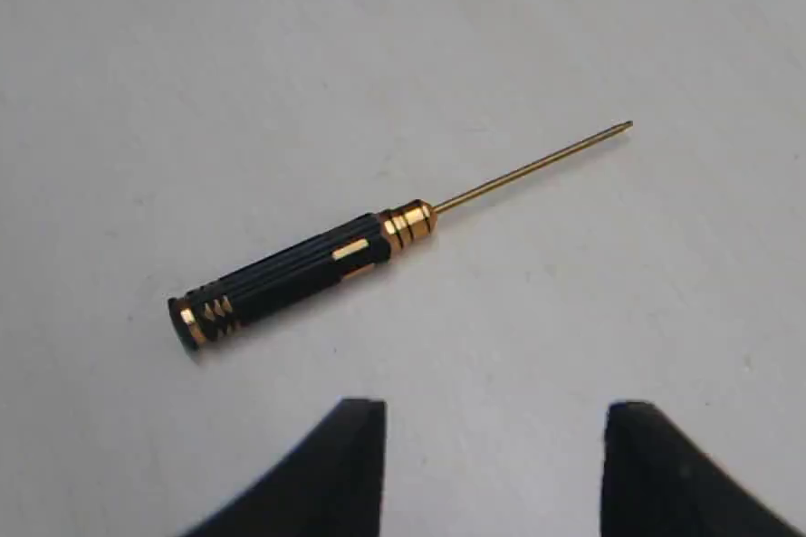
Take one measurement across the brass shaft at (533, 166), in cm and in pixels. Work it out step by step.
True size ≈ 8.1 cm
Edge pixels: (434, 211), (632, 122)
Apparent size = sqrt((632 - 434)^2 + (211 - 122)^2) = 217 px
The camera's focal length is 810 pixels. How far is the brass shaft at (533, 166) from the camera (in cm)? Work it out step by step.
Distance = focal length * true size / apparent size = 810 * 8.1 / 217 = 30.2 cm
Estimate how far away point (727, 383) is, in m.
0.253
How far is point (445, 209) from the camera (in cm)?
27.4
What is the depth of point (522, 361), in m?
0.254
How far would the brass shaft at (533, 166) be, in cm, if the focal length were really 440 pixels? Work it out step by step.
Distance = focal length * true size / apparent size = 440 * 8.1 / 217 = 16.4 cm
